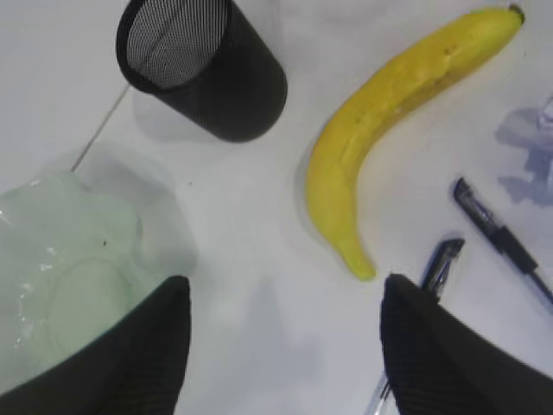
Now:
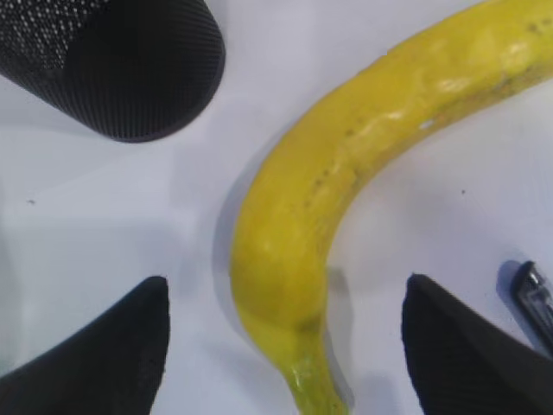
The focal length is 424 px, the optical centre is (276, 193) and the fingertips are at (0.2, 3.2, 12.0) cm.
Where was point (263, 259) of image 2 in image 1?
[320, 191]
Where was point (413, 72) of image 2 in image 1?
[388, 83]
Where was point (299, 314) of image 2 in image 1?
[341, 216]
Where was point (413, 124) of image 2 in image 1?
[390, 111]
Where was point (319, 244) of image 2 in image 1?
[348, 180]
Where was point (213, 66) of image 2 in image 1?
[281, 92]
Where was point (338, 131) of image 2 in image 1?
[351, 121]
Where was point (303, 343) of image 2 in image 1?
[345, 231]
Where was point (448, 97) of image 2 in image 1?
[406, 94]
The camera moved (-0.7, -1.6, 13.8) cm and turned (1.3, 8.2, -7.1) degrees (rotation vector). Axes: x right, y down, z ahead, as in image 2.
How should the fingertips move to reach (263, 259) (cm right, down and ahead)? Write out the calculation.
Match in image 1: (320, 191)
Lens distortion: small
Corrected for the turn = (320, 191) rotated by (-1.3, -8.2, 7.1) degrees = (259, 202)
Disparity in y = 202 - 259 = -57 px
Pixels from centre = 202 - 193 = 9 px
Depth = (focal length * move down - pixels from centre * move ahead) / disparity = (424 * (-1.6) - 9 * 13.8) / (-57) = (-678.4 - 124.2) / (-57) = -802.6 / (-57) = 14.1 cm
Right of the camera = (x - centre x) * depth / focal length = (263 - 276) * 14.1 / 424 = -0.4 cm
Down from the camera = (y - centre y) * depth / focal length = (259 - 193) * 14.1 / 424 = 2.2 cm
Offset = (right, down, depth) - fingertips = (-0.4, 2.2, 14.1) - (0.2, 3.2, 12.0) = (-0.6, -1.0, 2.1) cm
Is that point where the fingertips would close? no
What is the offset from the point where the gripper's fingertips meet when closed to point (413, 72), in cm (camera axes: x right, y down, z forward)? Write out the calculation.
Match in image 1: (388, 83)
Lens distortion: small
Corrected for the turn = (388, 83) rotated by (-1.3, -8.2, 7.1) degrees = (336, 107)
Disparity in x = 336 - 413 = -77 px
Pixels from centre = 336 - 276 = 60 px
Depth = (focal length * move right - pixels from centre * move ahead) / disparity = (424 * (-0.7) - 60 * 13.8) / (-77) = (-296.8 - 828) / (-77) = -1124.8 / (-77) = 14.6 cm
Right of the camera = (x - centre x) * depth / focal length = (413 - 276) * 14.6 / 424 = 4.7 cm
Down from the camera = (y - centre y) * depth / focal length = (72 - 193) * 14.6 / 424 = -4.2 cm
Offset = (right, down, depth) - fingertips = (4.7, -4.2, 14.6) - (0.2, 3.2, 12.0) = (4.5, -7.4, 2.6) cm
Is that point where the fingertips would close? no
